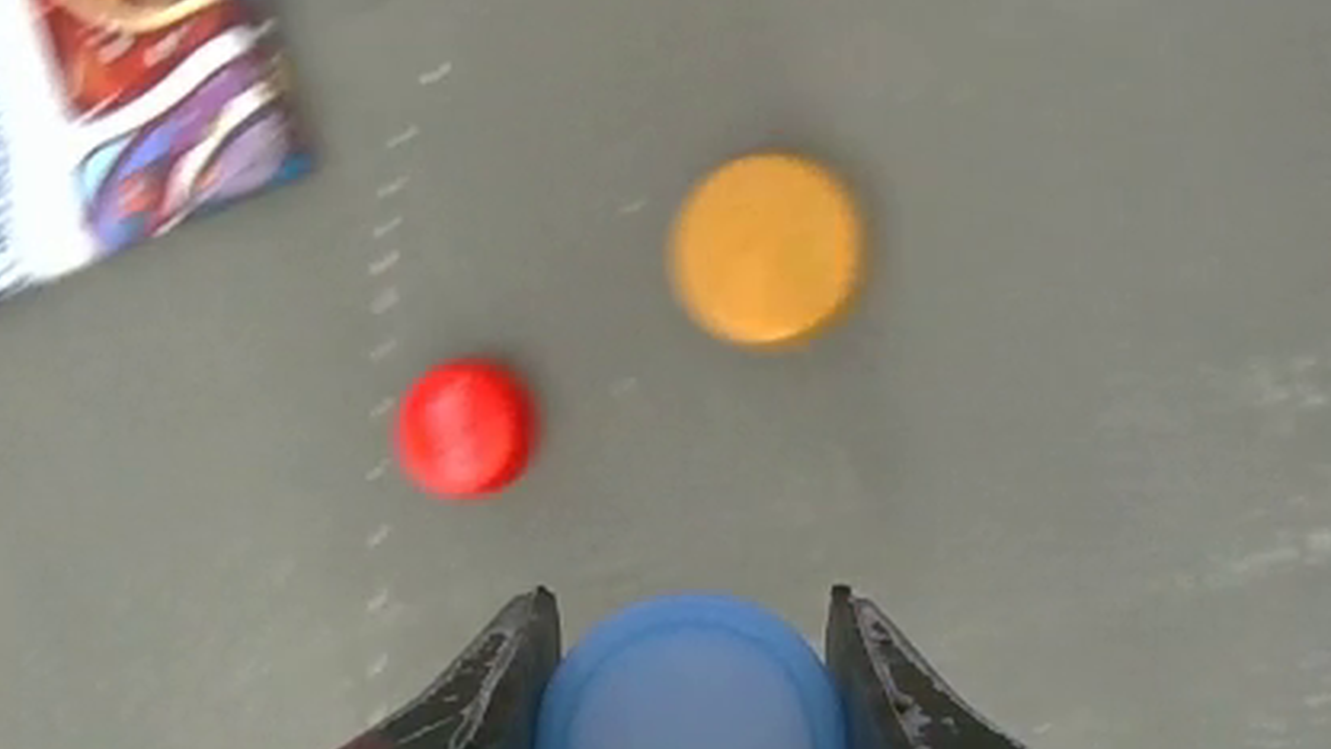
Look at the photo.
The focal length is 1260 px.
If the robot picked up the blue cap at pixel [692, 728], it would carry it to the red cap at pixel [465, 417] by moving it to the left in the frame.
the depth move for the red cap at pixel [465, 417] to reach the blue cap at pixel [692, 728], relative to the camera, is closer
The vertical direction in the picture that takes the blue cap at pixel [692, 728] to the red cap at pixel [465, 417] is up.
